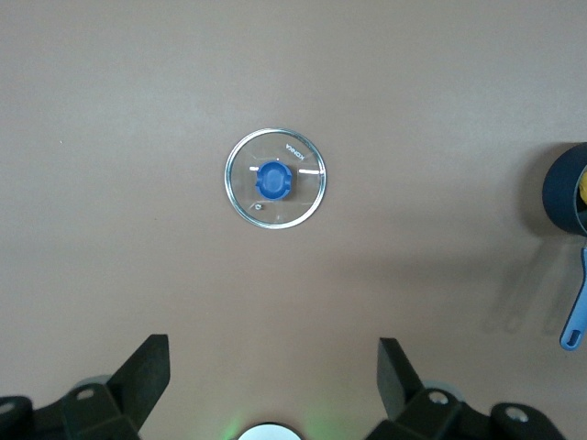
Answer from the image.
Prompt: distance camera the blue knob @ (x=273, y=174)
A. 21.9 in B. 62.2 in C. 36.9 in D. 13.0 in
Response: A. 21.9 in

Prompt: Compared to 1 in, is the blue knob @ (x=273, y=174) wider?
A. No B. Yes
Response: B. Yes

